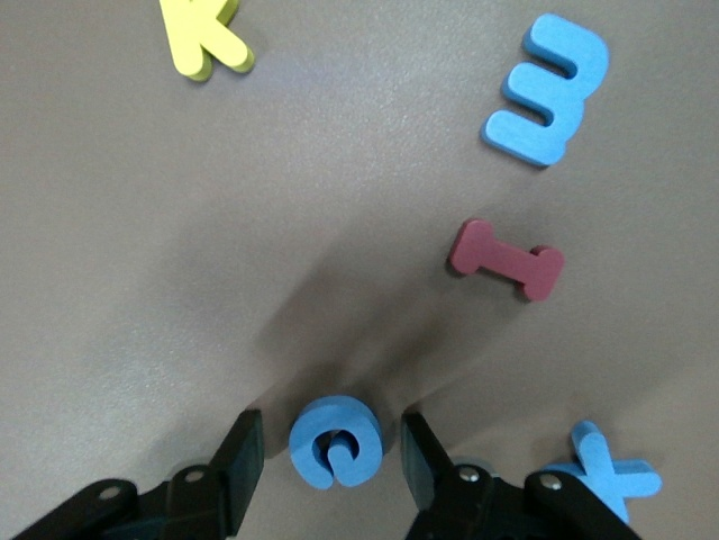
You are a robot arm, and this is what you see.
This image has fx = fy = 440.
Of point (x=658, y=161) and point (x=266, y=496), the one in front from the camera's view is point (x=658, y=161).
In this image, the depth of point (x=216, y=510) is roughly 0.094 metres.
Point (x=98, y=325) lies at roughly 0.146 metres from the camera.
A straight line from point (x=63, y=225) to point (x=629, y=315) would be 0.185 metres long.
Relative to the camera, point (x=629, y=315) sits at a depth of 0.139 metres.
